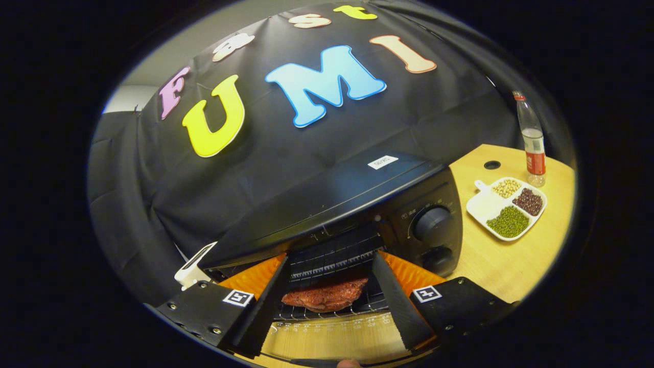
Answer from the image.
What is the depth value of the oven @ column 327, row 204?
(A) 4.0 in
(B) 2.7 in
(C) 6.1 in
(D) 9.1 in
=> C
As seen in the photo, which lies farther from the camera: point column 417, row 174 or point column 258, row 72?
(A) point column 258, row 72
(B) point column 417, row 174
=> A
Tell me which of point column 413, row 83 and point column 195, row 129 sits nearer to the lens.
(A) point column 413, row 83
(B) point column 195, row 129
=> A
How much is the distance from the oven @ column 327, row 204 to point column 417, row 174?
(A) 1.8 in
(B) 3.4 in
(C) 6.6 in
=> B
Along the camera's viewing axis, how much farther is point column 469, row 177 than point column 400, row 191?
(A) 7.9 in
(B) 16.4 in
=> A
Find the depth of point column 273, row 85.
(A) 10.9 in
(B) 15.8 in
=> B
